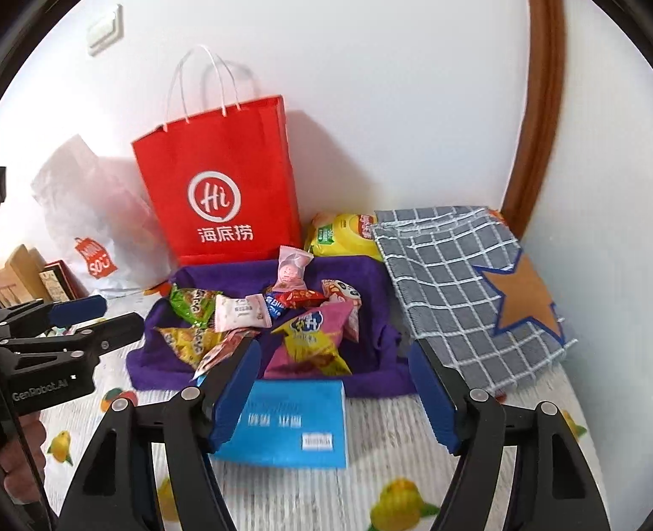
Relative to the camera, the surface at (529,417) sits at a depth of six centimetres.
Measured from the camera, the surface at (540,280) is thirty-two centimetres away.
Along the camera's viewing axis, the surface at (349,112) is thirty-seven centimetres out.
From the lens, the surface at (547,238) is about forty centimetres away.
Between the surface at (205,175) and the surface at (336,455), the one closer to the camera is the surface at (336,455).
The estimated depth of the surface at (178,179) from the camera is thirty-two centimetres.
